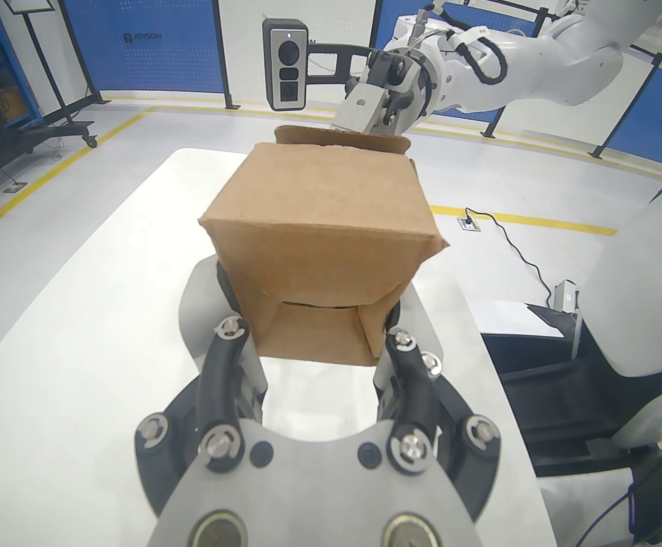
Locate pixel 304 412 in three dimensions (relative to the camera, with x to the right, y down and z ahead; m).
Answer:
(-0.027, 0.141, 0.253)

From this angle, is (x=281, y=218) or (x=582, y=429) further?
(x=582, y=429)

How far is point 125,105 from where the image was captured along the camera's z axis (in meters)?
2.534

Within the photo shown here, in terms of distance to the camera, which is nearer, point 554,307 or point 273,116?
point 554,307

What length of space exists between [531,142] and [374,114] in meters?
3.893

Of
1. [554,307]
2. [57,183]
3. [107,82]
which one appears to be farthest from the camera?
[107,82]

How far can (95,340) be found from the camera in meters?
0.265

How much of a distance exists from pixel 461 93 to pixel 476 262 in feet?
4.365

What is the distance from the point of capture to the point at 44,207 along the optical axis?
1299 millimetres

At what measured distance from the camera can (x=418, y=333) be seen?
98 mm

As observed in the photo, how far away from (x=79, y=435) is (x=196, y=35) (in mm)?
3314

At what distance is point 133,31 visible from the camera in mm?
2140

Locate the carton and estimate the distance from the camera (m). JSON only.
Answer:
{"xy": [317, 203], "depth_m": 0.085}

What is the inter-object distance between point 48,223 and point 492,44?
1972 mm

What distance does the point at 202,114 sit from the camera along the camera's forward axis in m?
2.494

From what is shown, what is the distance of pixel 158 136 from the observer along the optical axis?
206.0 centimetres

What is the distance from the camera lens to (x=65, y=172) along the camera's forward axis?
1.567 meters

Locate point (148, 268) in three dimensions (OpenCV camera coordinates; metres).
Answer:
(-0.262, -0.007, 0.346)
